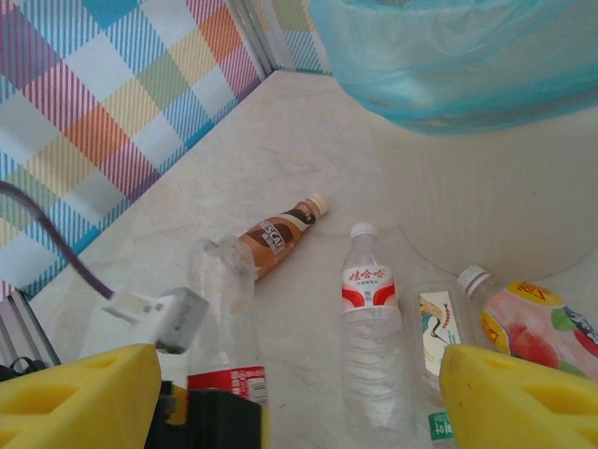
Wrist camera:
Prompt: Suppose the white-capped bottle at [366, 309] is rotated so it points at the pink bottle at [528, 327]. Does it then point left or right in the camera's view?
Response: right

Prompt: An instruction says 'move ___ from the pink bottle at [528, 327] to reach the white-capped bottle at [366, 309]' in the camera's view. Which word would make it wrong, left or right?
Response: right

